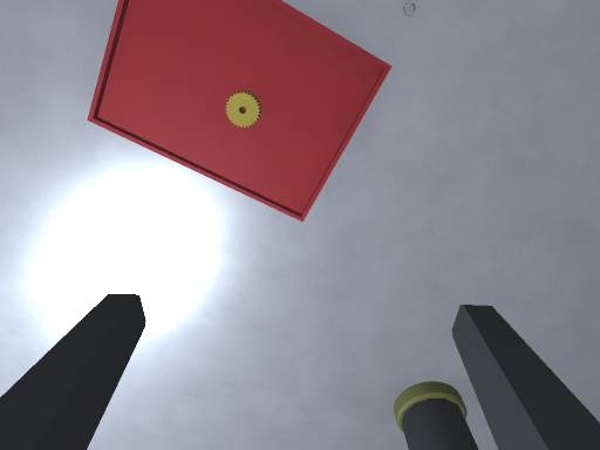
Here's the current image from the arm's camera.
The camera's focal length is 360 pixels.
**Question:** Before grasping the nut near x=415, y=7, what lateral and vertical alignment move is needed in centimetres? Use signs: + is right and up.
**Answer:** [8.6, 6.7]

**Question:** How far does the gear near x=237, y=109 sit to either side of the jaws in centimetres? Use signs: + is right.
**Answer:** -5.8

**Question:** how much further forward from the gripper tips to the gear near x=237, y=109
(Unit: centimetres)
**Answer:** 24.9

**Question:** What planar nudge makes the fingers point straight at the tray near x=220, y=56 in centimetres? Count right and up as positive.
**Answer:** [-7.1, 3.2]

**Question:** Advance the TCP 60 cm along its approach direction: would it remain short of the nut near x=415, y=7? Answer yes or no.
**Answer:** No.

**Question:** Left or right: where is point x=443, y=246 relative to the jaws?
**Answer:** right

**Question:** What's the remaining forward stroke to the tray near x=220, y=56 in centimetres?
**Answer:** 26.8

